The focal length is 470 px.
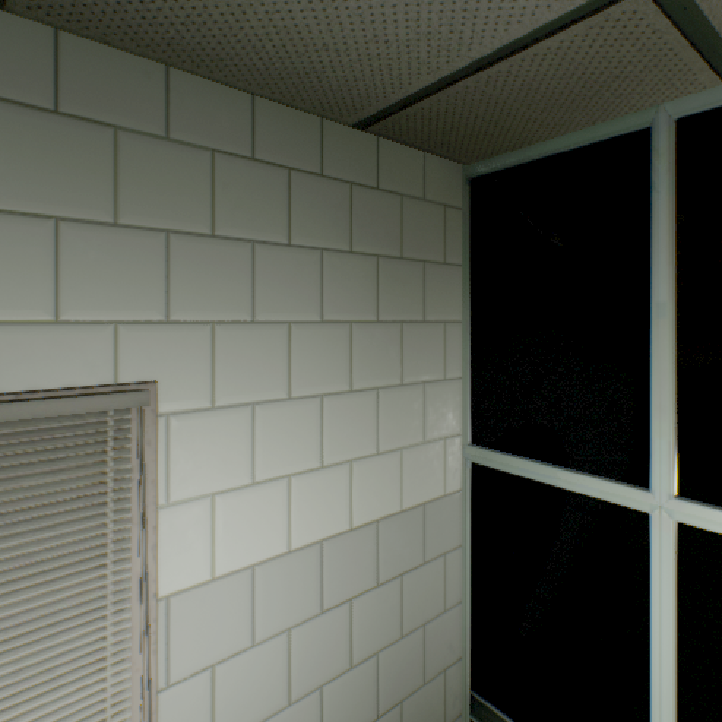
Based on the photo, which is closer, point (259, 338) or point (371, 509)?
point (259, 338)

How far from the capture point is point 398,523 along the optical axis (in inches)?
74.7

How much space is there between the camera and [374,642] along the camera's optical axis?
1.86 meters

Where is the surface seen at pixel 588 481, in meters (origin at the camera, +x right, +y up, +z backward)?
(0.81, -0.42, -1.66)

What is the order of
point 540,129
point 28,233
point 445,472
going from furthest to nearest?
point 445,472, point 540,129, point 28,233

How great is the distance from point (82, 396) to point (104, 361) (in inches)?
4.7

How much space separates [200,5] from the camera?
3.17 ft

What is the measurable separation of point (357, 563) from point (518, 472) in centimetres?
71

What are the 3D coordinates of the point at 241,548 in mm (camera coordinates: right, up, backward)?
(-357, -562, -1495)

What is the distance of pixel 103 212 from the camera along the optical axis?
3.88 feet

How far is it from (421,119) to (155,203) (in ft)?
2.93

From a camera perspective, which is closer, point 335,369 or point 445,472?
point 335,369

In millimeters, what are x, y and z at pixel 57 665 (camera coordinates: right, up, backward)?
(-699, -699, -1188)

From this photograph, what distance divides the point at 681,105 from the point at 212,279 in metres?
1.51

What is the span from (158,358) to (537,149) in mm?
1523

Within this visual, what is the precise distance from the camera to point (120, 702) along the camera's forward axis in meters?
1.28

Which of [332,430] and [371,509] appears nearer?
[332,430]

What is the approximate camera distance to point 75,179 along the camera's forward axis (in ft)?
3.74

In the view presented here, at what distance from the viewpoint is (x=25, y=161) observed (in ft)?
3.55

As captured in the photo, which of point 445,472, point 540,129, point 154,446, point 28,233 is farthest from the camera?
point 445,472

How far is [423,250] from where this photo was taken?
1.88m

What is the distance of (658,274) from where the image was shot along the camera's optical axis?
1419 millimetres

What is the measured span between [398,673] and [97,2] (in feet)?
7.64
